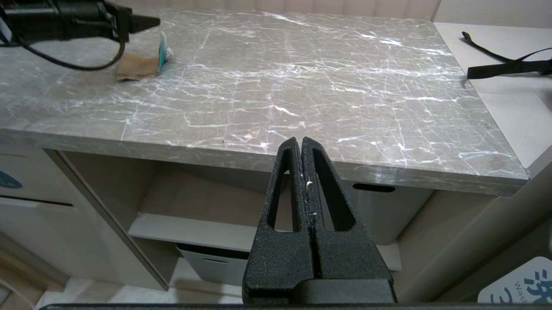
1. From this vantage point, how far off is point <121, 261>, in millimeters? Digits only.
834
2. From the camera, how far is point <67, 94>, in millimeters? Digits only.
441
3. Please tell me the depth of point <128, 86> as seen from the camera. (in millimeters) Digits only.
460
4. Measure how far point <535, 63> and point <67, 94> are from each other. (in millimeters) Digits only.
797
5. How do point <535, 63> and point <153, 217> compare, which is closer to the camera?
point <535, 63>
6. Which is nearer to us in this shot, point <186, 41> or point <251, 99>?
point <251, 99>
7. Based on this photo, what's the distance between point <251, 99> and point <186, 41>, in millimeters? Digits only.
252
